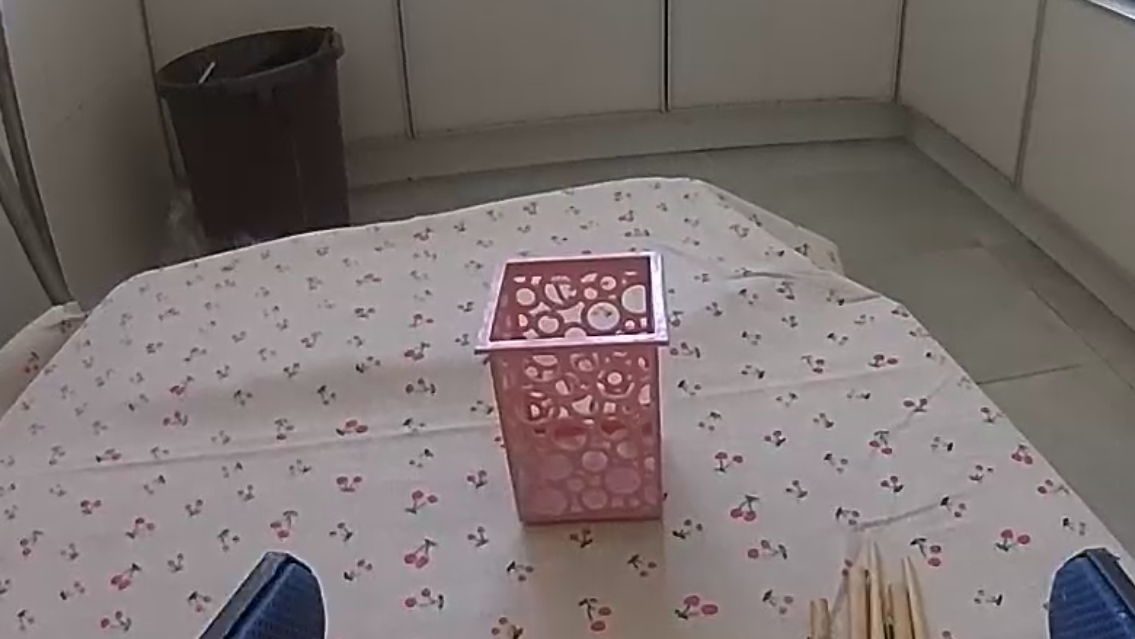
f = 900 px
**Question:** Tell me the width of the pink perforated holder in the real world.
**Answer:** I'd say 6.9cm.

**Question:** which one closer to camera, the pink perforated holder or the dark waste bin?
**Answer:** the pink perforated holder

**Question:** Looking at this photo, what's the depth of the cherry-print cloth?
**Answer:** Somewhere near 47.7cm.

**Question:** Measure longest side of the pink perforated holder.
**Answer:** Roughly 12.1cm at its longest.

